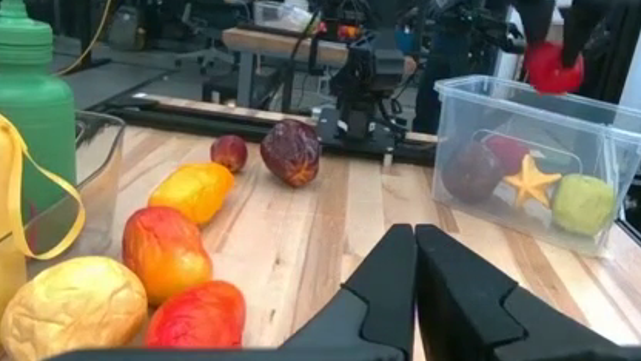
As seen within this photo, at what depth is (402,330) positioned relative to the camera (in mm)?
62

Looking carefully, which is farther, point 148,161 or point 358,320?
point 148,161

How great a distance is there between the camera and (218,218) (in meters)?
0.53

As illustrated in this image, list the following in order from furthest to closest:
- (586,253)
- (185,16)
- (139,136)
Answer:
(185,16), (139,136), (586,253)

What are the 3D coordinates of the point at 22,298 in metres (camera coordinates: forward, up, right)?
(0.301, -0.066, -0.167)

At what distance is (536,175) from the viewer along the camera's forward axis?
1.779ft

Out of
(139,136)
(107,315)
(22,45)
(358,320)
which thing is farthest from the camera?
(139,136)

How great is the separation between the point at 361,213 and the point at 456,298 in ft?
1.67

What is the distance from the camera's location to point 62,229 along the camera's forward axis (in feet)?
1.12

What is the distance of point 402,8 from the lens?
0.70 metres

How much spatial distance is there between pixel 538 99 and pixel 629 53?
0.16 m

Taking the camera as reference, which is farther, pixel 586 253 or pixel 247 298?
pixel 586 253

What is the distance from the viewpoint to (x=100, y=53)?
4695 millimetres

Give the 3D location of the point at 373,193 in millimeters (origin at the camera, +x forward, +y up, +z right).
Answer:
(643, -17, 70)

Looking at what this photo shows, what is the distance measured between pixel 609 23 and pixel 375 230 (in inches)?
18.11

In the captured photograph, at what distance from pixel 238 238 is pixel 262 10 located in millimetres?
1991

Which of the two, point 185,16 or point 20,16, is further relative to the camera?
point 185,16

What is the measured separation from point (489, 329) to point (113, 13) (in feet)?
17.00

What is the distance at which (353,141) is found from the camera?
0.77 m

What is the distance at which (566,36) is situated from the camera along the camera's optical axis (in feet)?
1.68

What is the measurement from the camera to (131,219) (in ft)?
1.35

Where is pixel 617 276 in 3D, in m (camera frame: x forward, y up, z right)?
(0.503, -0.103, 0.315)

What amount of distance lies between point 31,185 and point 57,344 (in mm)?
113
